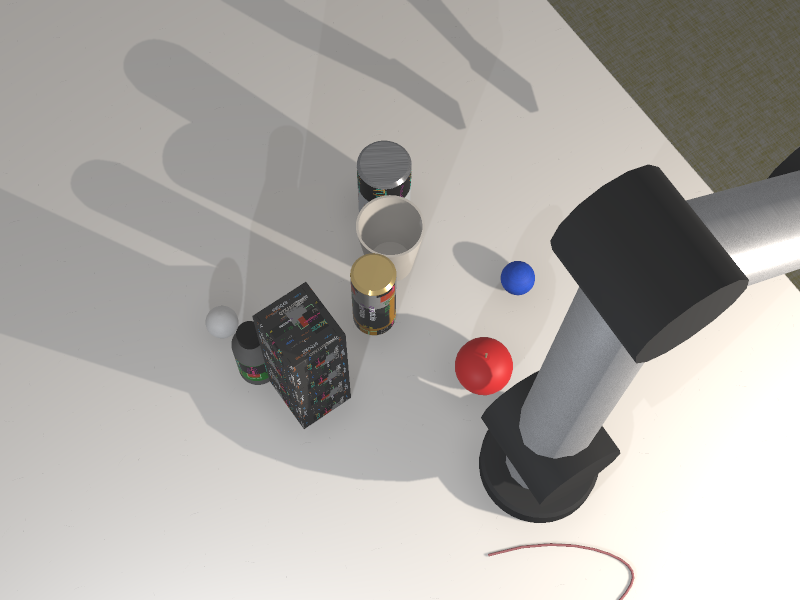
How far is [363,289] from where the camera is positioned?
1386 millimetres

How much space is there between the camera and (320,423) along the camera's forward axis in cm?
146.3

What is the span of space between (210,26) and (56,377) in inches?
21.00

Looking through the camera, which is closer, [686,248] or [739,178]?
[686,248]

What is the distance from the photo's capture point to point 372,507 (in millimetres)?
1425

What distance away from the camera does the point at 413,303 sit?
1.524 m

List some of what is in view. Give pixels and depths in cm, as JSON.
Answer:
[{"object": "ball", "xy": [221, 322], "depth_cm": 147.1}]

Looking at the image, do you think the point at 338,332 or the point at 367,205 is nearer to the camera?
the point at 338,332

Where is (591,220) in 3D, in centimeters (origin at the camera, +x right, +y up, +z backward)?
(14.4, 6.0, -92.0)

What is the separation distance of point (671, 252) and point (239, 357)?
0.647m

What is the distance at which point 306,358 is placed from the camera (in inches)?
49.89

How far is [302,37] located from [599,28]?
104.8 cm

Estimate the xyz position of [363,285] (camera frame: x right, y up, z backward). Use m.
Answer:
(-0.041, 0.016, -1.387)

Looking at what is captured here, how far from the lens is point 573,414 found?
115.4 cm

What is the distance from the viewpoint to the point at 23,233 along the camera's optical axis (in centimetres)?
155.6

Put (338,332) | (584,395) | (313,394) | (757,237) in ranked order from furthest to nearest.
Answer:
(313,394)
(338,332)
(584,395)
(757,237)

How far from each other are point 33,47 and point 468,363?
29.58 inches

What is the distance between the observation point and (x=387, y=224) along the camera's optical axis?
151.7 centimetres
